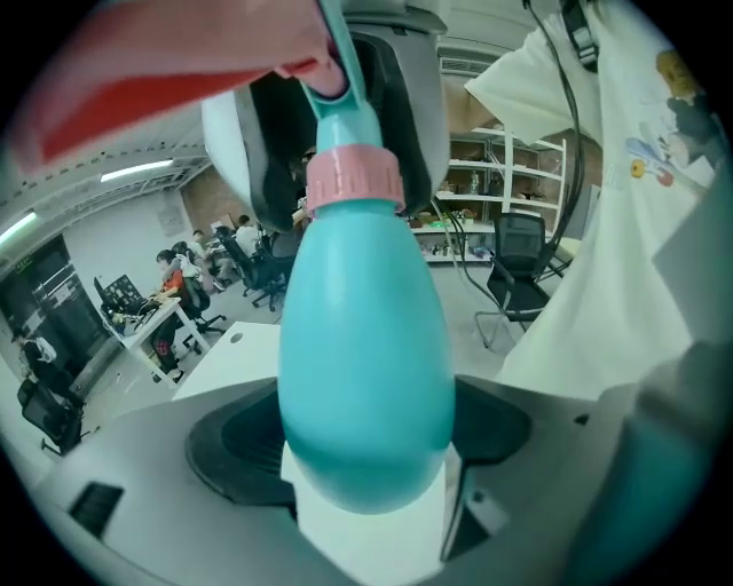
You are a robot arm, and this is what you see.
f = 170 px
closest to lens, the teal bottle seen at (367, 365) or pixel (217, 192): the teal bottle seen at (367, 365)
